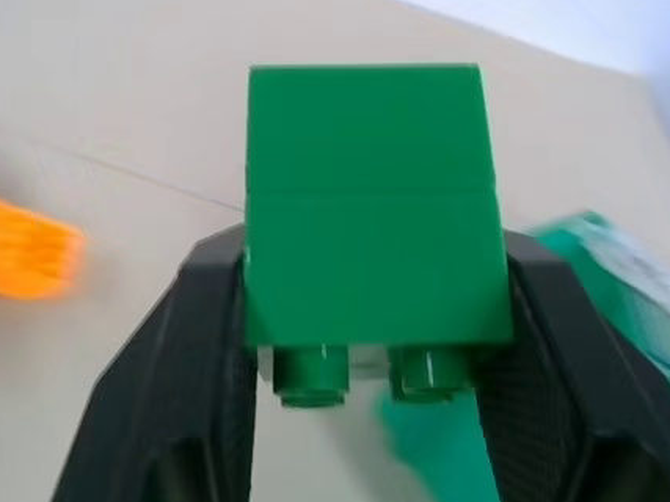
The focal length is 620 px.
The real-world distance between the point at [612, 353] and the green block at [372, 214] is approximately 3.1 centimeters.
The green block at [372, 214] sits 7.8 centimeters from the camera.
The point at [469, 347] has a depth from the camera of 7.6 centimeters.
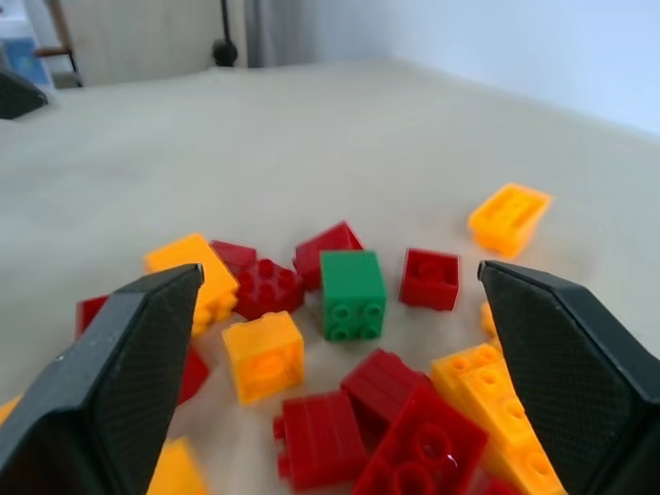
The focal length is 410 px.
The real-world distance between the green block at [351, 294] and the point at [505, 462] is approximately 9.5 centimeters.
The green block at [351, 294] sits 20.4 centimeters from the camera.
The point at [144, 348] has a depth from the camera of 6.8 centimeters.
